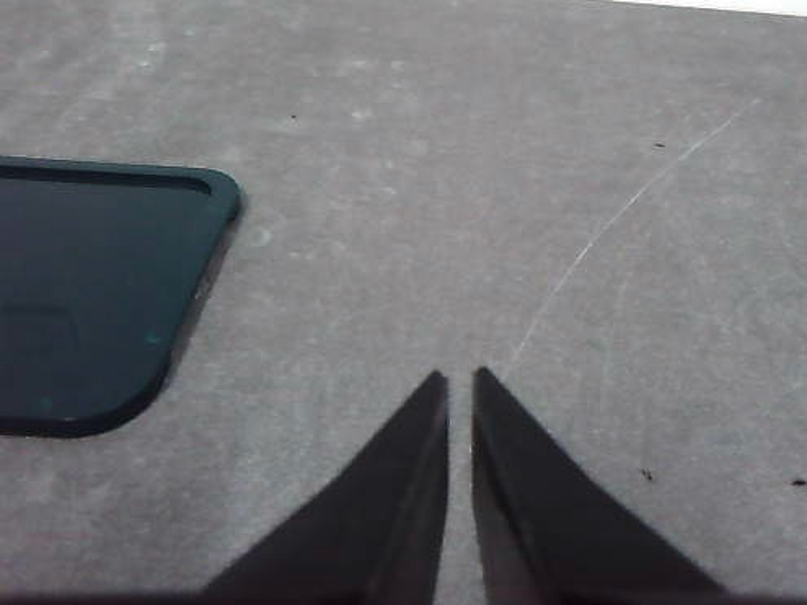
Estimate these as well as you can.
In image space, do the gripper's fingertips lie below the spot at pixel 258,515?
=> No.
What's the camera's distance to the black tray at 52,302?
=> Estimated at 29.2 centimetres.
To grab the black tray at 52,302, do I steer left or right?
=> The answer is left.
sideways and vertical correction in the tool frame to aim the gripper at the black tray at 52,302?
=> Shift 16.0 centimetres to the left and 6.5 centimetres down.
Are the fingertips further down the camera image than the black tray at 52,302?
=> Yes.
